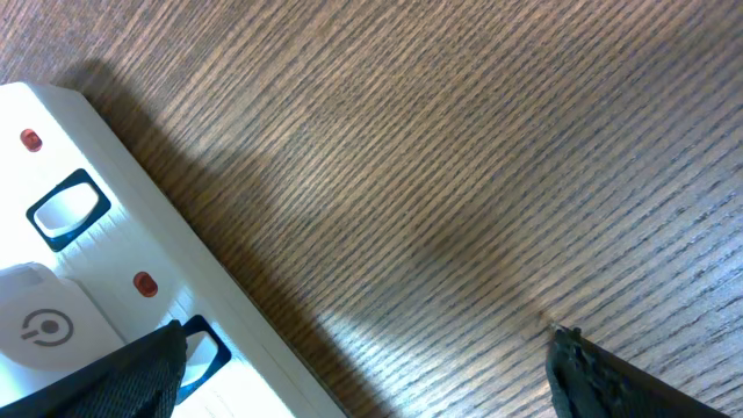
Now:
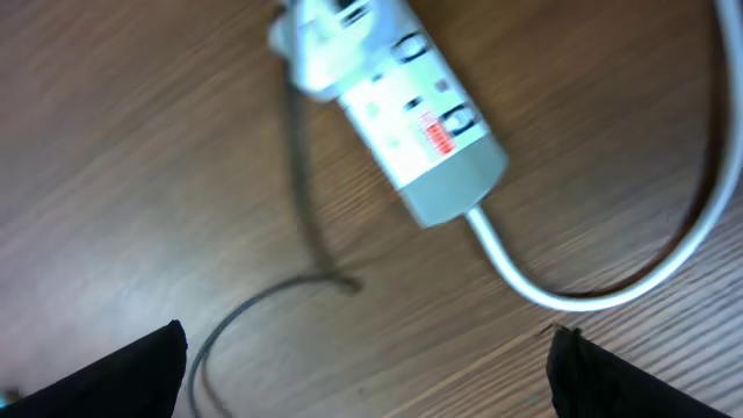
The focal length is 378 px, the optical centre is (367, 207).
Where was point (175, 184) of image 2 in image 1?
out of view
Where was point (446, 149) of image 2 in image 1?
out of view
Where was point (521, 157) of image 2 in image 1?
out of view
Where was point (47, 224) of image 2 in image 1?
out of view
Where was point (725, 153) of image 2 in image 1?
out of view
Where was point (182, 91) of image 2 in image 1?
out of view
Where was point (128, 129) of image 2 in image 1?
out of view
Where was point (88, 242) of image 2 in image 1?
out of view
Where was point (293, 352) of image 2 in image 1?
out of view
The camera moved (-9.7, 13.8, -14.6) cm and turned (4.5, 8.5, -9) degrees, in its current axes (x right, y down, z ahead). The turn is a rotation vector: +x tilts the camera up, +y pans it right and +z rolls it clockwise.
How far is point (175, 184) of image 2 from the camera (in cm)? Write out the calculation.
Same point in image 1: out of view, so can't triangulate
Depth by eye ≈ 27.6 cm
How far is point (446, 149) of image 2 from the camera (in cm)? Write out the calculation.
Same point in image 1: out of view, so can't triangulate
Depth by eye ≈ 23.0 cm
